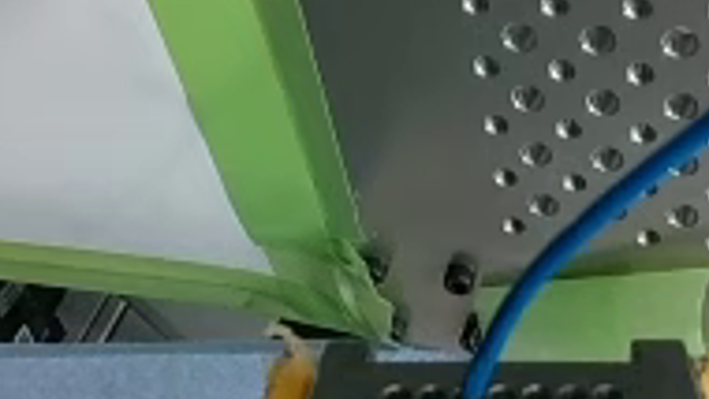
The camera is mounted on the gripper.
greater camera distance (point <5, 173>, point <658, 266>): point <5, 173>
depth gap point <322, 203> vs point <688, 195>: 52 millimeters
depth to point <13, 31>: 347 millimeters
